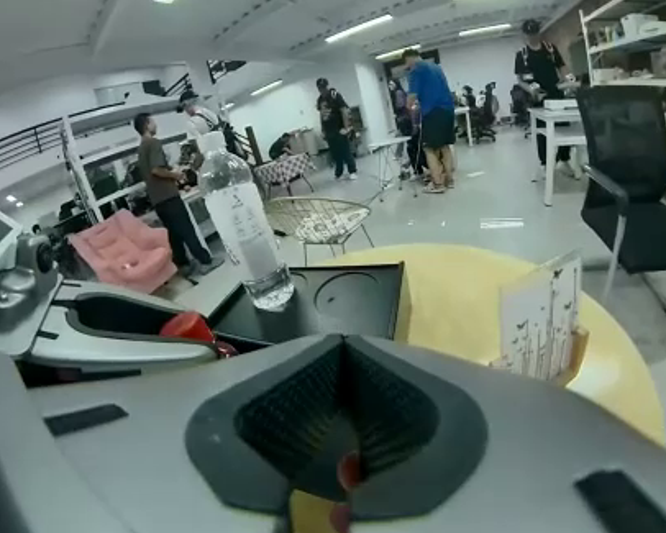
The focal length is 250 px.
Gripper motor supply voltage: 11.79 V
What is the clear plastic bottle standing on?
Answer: The black tray
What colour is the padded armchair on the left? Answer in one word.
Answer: Pink
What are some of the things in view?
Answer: Bottle, black tray, round table, chairs, people, shelves
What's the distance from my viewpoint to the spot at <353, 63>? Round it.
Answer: 4.2m
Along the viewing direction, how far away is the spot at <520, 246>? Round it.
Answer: 1.5m
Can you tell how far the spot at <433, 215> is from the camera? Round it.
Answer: 2.2m
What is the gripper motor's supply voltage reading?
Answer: 11.79 V
